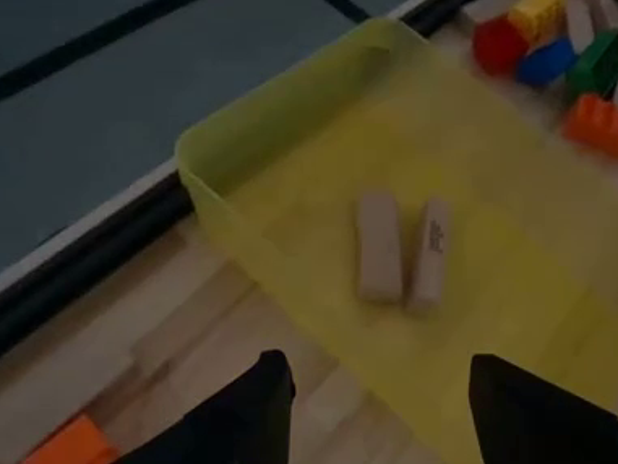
Scanning the photo from top to bottom, do you reach the tan wooden block at [378, 206] before the orange brick at [609, 128]?
No.

If arms enter from the left and right edges of the photo and the nearer arm always does the grasp, should the left arm take the orange brick at [609, 128]?
No.

After exchanging the two side halves of this picture, would the left half contain the orange brick at [609, 128]?
Yes.

In OpenGL-style texture coordinates with v = 0 at the bottom of the image, which has the smaller v, the orange brick at [609, 128] or the tan wooden block at [378, 206]?
The tan wooden block.

